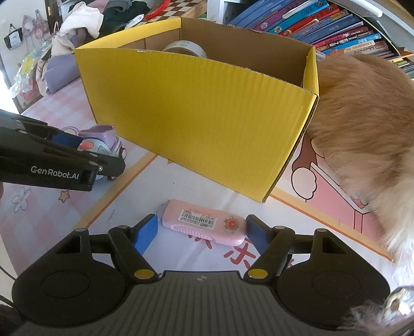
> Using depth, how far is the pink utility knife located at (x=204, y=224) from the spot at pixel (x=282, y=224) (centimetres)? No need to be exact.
8 centimetres
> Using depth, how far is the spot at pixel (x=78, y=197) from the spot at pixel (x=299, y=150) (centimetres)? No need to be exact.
27 centimetres
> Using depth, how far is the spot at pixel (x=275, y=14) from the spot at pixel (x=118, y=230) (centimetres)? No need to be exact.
57 centimetres
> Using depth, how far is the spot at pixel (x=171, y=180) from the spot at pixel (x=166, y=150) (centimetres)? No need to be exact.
3 centimetres
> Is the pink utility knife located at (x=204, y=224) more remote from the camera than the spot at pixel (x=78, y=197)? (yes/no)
no
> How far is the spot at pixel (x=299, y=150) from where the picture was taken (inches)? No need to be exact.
9 inches
